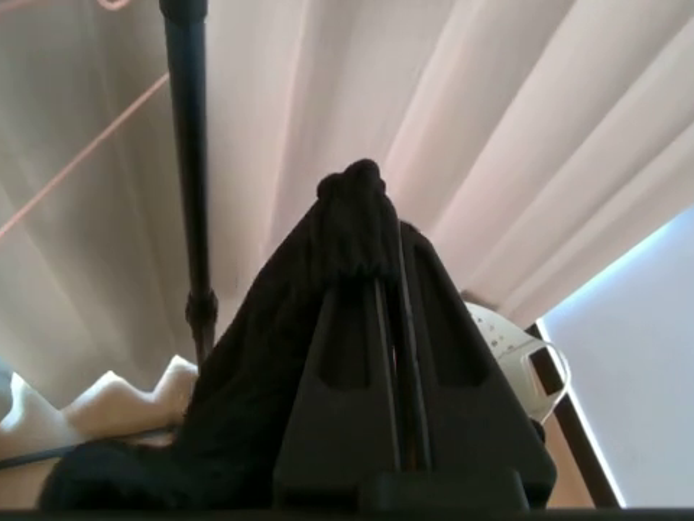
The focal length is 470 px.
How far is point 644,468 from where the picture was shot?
1162mm

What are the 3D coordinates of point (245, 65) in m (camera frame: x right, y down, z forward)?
(-0.107, -0.204, 0.493)

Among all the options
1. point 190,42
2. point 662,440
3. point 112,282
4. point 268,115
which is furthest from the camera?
point 662,440

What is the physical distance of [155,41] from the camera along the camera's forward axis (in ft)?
1.450

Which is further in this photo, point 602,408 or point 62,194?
point 602,408

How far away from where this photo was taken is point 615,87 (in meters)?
0.643

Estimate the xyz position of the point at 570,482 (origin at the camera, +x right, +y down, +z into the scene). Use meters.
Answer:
(0.641, 0.638, 1.337)

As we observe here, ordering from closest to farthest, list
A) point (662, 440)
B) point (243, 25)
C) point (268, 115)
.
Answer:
point (243, 25) < point (268, 115) < point (662, 440)

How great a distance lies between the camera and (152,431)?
3.760 feet

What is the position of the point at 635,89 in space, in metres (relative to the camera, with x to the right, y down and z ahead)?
(0.406, -0.242, 0.656)

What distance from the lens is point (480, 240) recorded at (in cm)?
94.4

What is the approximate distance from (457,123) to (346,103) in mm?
162

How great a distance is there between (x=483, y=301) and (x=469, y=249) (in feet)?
1.091

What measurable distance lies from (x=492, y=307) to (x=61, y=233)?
1.060 meters

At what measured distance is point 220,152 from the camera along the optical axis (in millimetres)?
559

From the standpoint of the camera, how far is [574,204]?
909mm

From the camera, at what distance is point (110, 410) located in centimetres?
115.2

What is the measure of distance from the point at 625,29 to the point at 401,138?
0.961ft

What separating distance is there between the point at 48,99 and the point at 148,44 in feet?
0.366

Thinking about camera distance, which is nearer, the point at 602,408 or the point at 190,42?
the point at 190,42

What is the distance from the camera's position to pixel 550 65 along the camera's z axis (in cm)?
57.5

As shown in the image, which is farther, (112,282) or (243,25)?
(112,282)

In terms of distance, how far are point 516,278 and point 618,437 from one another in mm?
516
